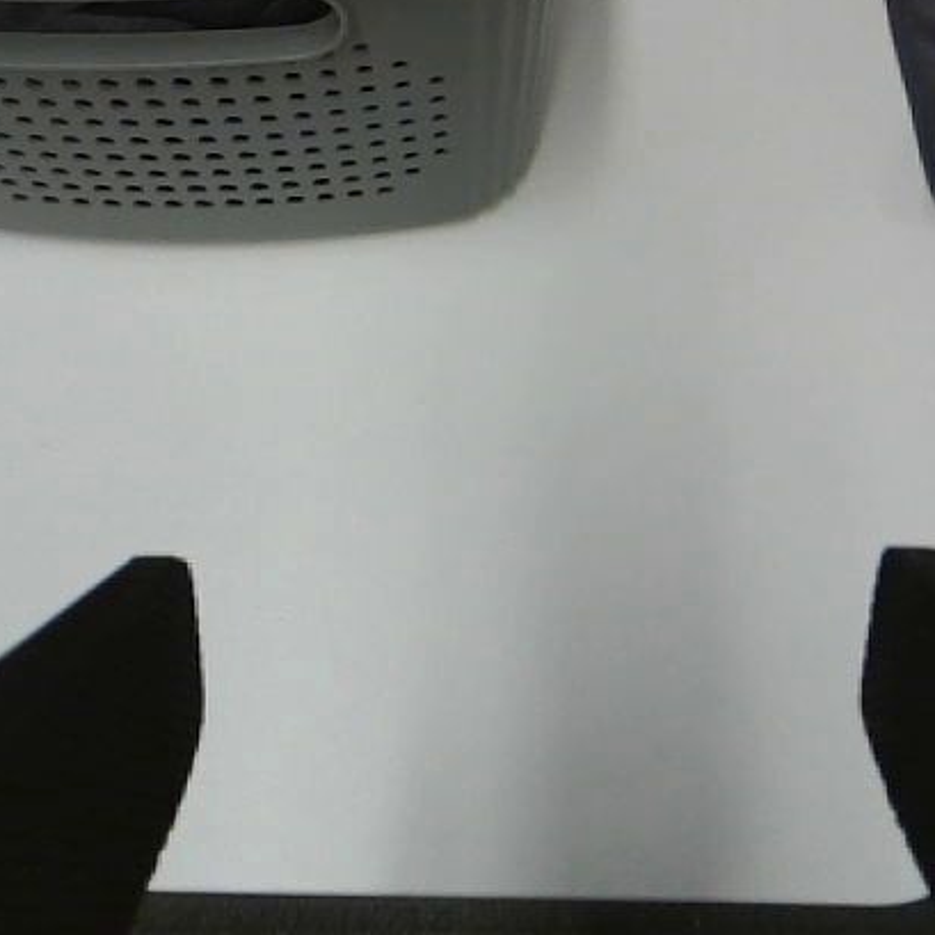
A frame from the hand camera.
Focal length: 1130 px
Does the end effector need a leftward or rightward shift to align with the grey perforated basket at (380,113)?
Left.

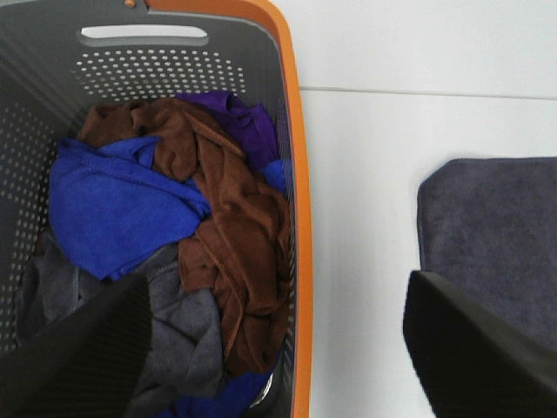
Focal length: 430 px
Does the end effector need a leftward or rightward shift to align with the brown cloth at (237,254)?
Left.

